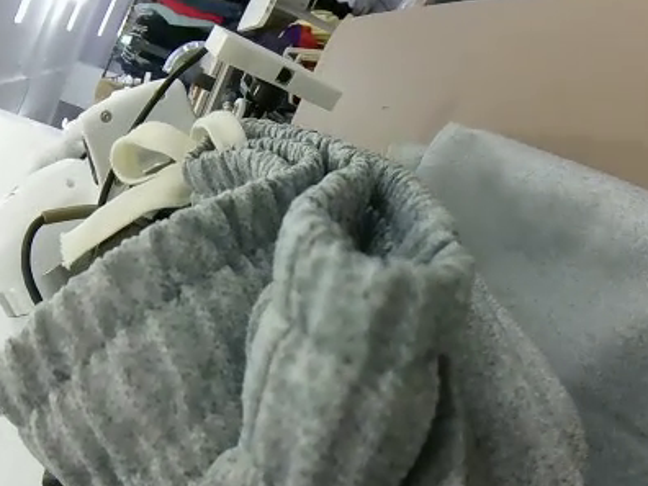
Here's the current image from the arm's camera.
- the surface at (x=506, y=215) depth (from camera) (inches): 9.6
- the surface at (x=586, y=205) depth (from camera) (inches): 7.9
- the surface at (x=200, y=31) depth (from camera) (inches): 141.2
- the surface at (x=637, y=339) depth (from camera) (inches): 6.4
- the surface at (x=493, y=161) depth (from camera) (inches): 9.9
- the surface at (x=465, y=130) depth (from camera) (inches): 10.7
